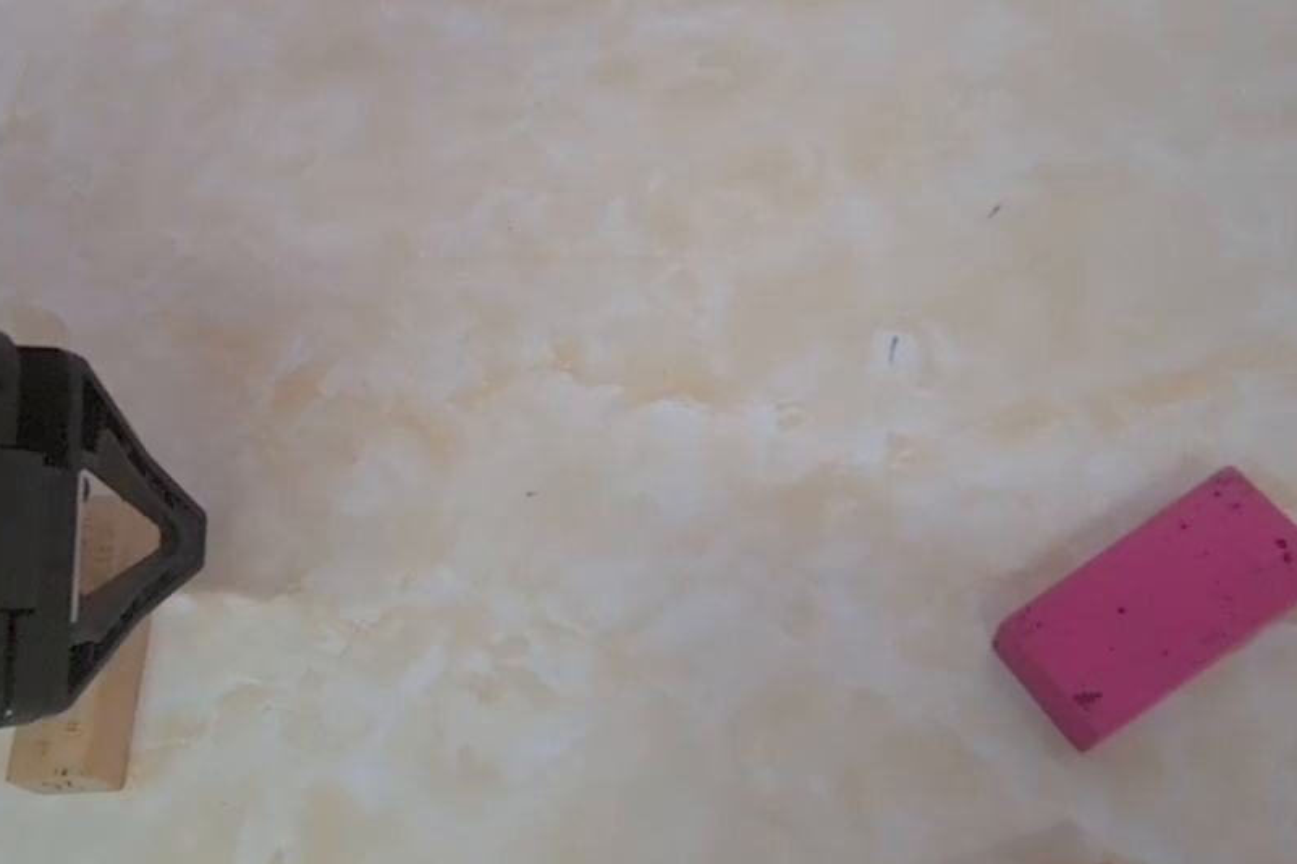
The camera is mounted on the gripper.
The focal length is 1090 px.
1. Would lifting the red block near x=1165, y=605 straight up in the picture leave it on the left side of the image?
No.
2. Suppose a fan blew on the red block near x=1165, y=605 from the side that faces the centre of the picture. Which way would it get pushed, right or left?
Right.
